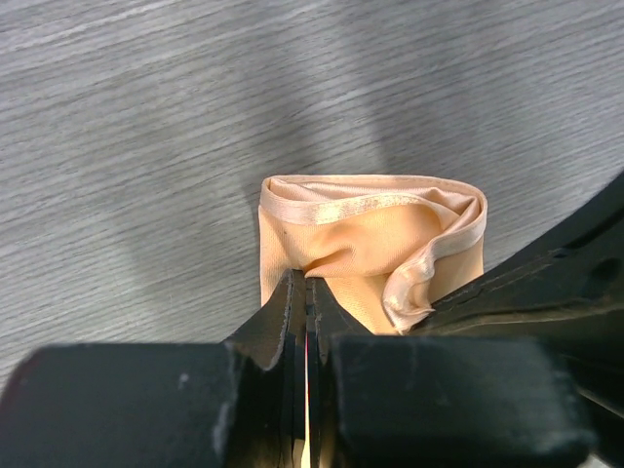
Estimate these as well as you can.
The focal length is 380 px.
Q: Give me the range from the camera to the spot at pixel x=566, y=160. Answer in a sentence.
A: The camera is 6.7 in from the spot at pixel x=566, y=160.
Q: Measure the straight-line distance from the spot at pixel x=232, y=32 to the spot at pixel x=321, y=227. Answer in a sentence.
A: My estimate is 3.2 in.
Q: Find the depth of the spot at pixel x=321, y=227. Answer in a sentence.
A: It's 5.4 in away.
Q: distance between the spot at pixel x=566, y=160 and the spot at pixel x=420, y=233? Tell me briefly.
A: Straight line: 3.4 in.
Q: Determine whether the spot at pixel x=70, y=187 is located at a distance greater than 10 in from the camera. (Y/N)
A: N
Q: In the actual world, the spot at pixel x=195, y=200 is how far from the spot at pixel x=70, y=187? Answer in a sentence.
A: The distance is about 1.8 in.
